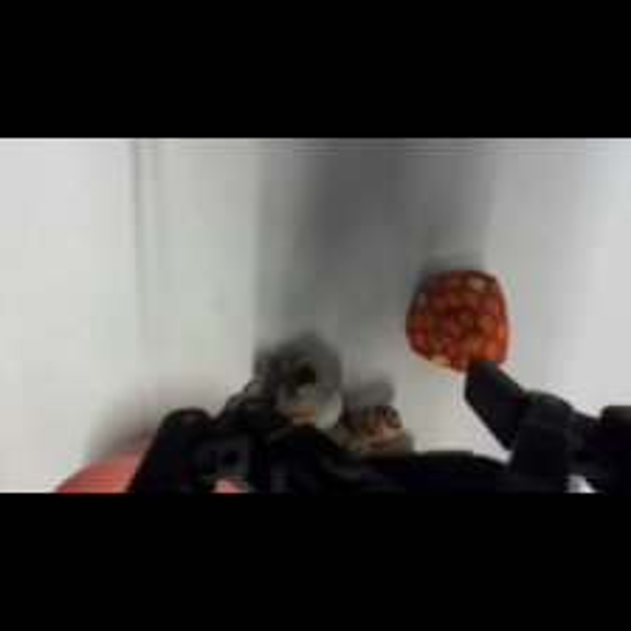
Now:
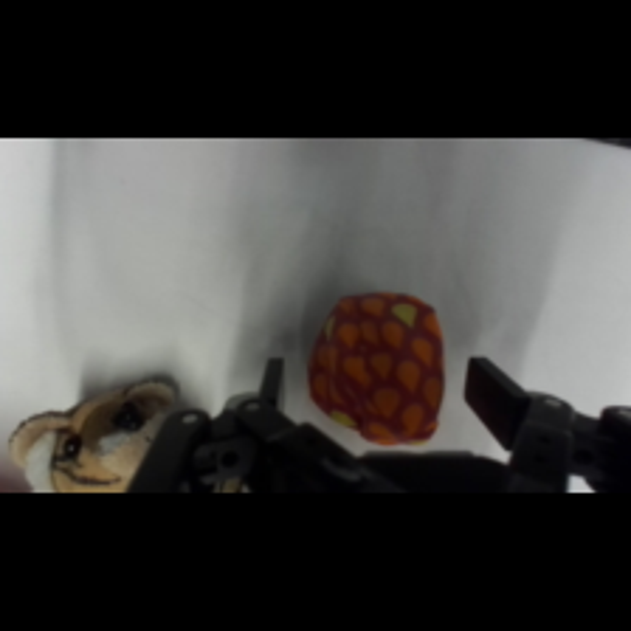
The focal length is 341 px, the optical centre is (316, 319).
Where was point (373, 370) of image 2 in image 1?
[462, 325]
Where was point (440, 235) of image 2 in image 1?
[493, 223]
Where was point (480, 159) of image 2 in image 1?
[517, 163]
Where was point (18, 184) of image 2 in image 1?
[199, 235]
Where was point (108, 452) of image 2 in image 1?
[303, 396]
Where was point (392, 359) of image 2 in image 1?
[475, 316]
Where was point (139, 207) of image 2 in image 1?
[279, 237]
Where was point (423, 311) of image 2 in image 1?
[489, 280]
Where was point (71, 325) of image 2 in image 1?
[243, 324]
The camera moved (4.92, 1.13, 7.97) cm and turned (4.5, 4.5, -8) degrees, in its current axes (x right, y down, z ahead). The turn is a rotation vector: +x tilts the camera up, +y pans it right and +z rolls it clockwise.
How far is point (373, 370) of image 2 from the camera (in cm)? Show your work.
Match in image 1: (462, 325)
Lens distortion: small
With the camera's turn undone = (462, 325) rotated by (-4.5, -4.5, 8) degrees = (428, 369)
Disparity in x = 428 − 373 = 55 px
Pixels from centre = 428 − 316 = 112 px
Depth = (focal length × move right − pixels from centre × move ahead) / disparity = (341 × 4.92 − 112 × 7.97) / 55 = (1677.72 − 892.64) / 55 = 785.08 / 55 = 14.3 cm
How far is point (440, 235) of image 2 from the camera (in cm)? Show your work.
Match in image 1: (493, 223)
Lens distortion: small
With the camera's turn undone = (493, 223) rotated by (-4.5, -4.5, 8) degrees = (467, 276)
Disparity in y = 276 − 235 = 41 px
Pixels from centre = 276 − 319 = -43 px
Depth = (focal length × move down − pixels from centre × move ahead) / disparity = (341 × 1.13 − (-43) × 7.97) / 41 = (385.33 − (-342.71)) / 41 = 728.04 / 41 = 17.8 cm
